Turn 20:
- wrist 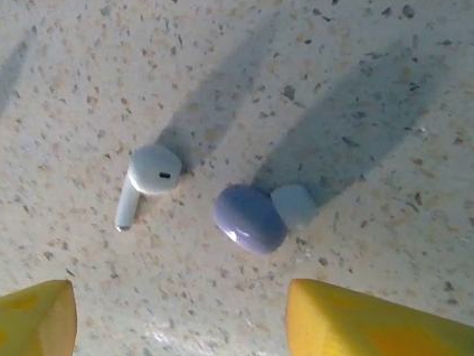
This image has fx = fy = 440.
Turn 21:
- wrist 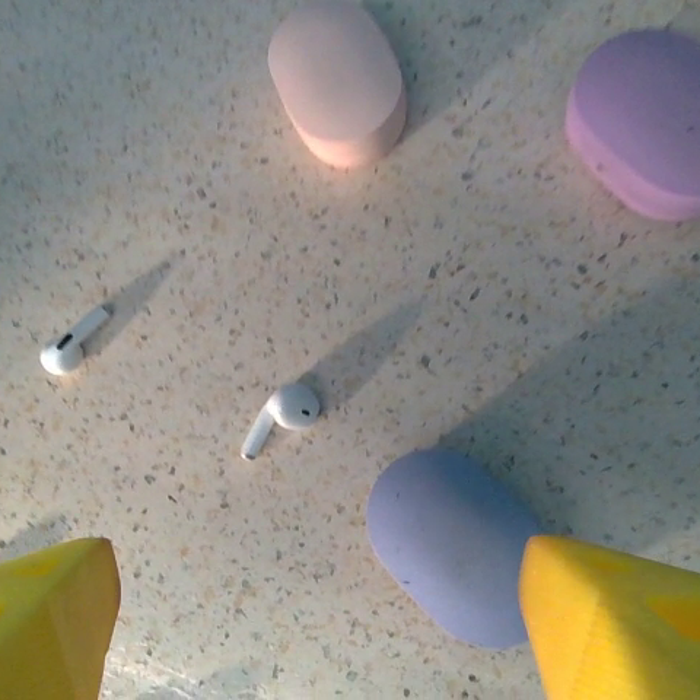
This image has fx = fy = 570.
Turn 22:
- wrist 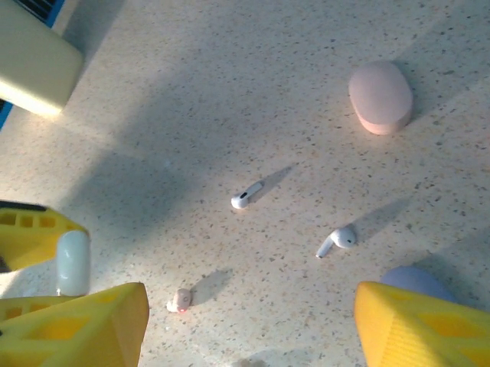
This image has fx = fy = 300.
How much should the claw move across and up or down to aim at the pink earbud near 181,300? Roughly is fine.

62 mm to the left and 142 mm down.

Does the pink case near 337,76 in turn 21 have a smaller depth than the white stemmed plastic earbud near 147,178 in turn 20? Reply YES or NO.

NO.

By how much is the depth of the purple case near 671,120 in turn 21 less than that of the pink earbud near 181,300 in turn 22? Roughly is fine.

111 mm.

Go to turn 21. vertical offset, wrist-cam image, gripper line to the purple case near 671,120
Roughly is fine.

61 mm up.

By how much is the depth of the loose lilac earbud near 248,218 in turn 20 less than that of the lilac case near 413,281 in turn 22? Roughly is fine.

71 mm.

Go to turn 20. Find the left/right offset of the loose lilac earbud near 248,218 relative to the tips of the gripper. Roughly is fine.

18 mm to the right.

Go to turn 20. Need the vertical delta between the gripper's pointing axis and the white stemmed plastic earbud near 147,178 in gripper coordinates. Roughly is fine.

2 mm up.

